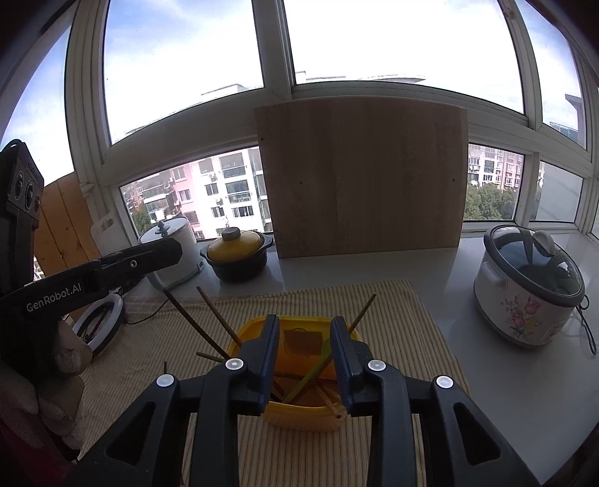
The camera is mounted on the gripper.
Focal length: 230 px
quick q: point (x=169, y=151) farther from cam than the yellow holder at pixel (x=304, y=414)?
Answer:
yes
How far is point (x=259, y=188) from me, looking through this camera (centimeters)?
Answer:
~67.1cm
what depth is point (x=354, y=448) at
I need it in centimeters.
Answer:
~23.3cm
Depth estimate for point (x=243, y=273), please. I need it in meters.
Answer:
~0.570m
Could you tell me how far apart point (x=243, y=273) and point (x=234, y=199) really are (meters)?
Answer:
~0.264m
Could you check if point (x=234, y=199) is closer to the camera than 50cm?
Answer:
no
